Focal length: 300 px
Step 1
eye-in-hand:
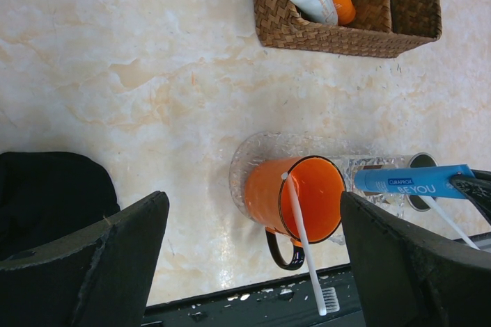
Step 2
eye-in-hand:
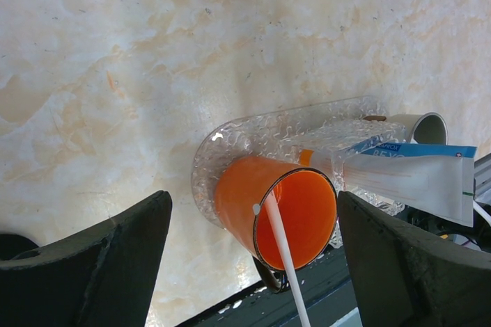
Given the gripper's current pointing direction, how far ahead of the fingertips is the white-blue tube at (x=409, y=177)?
0.056 m

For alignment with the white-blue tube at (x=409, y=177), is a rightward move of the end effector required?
Yes

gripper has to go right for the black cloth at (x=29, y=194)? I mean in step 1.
No

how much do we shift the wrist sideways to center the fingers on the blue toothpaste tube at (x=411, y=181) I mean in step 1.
Right by 0.172 m

